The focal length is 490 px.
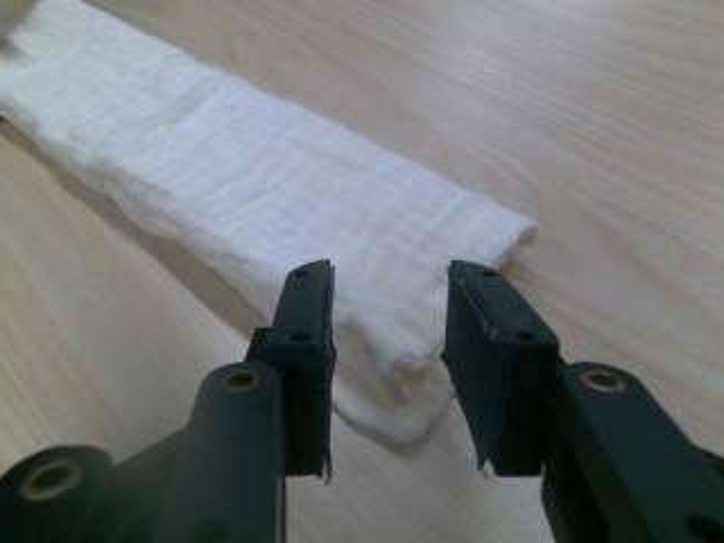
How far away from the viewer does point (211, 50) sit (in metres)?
0.247

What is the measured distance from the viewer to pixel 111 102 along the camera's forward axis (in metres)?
0.211

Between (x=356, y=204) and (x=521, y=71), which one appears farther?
(x=521, y=71)

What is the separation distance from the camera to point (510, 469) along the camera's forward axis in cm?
7.6

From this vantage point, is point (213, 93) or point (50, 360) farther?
point (213, 93)

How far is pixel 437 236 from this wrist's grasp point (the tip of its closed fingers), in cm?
4.0

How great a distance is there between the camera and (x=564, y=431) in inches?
2.62

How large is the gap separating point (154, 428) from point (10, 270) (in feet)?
0.306

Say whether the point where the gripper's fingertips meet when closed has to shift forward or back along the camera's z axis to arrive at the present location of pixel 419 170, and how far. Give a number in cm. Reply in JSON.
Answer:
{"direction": "forward", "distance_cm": 5.5}

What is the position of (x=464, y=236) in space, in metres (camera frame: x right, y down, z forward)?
(0.030, -0.010, 0.147)

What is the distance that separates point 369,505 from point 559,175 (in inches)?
5.04

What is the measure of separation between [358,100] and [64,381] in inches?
6.07

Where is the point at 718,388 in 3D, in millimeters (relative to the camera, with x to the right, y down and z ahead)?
(93, 31, 131)

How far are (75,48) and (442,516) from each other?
0.262 metres

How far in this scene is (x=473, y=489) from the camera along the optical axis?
0.122m

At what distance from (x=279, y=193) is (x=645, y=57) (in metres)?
0.168

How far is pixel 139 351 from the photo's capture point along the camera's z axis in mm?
152

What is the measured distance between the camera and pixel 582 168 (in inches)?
7.02

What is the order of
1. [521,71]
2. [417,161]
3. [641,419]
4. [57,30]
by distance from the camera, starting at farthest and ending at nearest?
[57,30]
[521,71]
[417,161]
[641,419]

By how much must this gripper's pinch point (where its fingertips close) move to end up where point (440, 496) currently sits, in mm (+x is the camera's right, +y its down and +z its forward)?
(14, 49, 9)

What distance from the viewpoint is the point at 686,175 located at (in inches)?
6.78

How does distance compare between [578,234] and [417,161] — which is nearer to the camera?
[578,234]

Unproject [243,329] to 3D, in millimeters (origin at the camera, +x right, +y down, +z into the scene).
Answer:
(-37, 18, 153)

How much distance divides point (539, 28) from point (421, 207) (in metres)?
0.135

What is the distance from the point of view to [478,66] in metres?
0.218

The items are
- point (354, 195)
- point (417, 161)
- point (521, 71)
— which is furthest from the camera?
point (521, 71)

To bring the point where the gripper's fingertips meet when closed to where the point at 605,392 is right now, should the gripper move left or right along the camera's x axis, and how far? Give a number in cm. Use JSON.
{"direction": "right", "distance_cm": 2.6}
